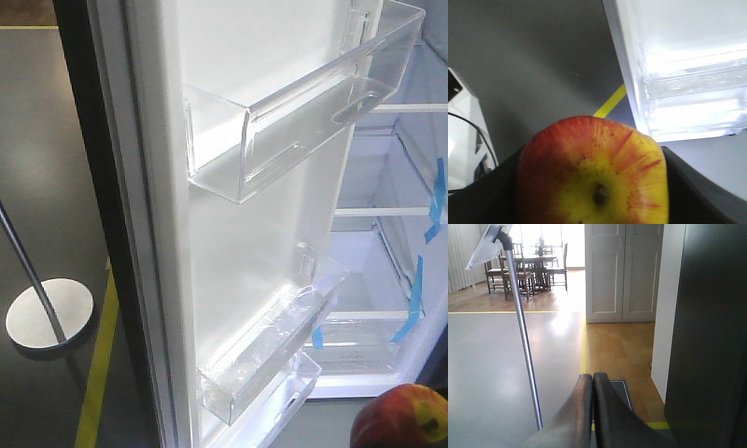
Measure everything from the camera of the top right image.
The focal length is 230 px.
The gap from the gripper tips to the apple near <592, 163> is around 3.6 centimeters.
